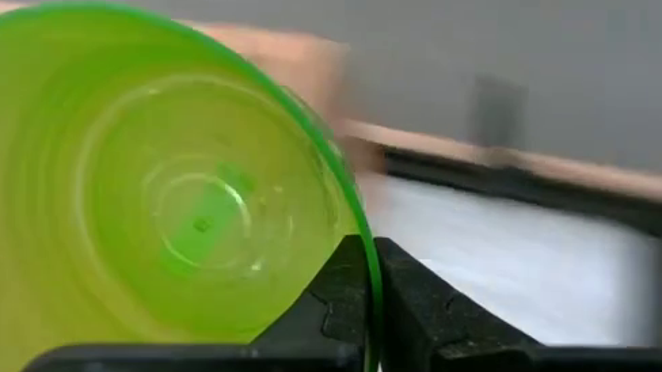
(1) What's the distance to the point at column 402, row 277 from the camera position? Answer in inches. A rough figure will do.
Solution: Estimated at 3 in.
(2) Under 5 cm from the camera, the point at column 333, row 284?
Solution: No.
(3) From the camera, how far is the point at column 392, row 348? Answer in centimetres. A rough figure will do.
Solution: Estimated at 8 cm.
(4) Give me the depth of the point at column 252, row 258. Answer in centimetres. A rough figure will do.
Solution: Somewhere near 15 cm.
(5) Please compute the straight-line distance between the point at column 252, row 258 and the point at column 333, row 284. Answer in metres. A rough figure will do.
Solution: roughly 0.08 m
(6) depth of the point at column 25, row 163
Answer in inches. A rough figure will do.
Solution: It's roughly 6 in from the lens.
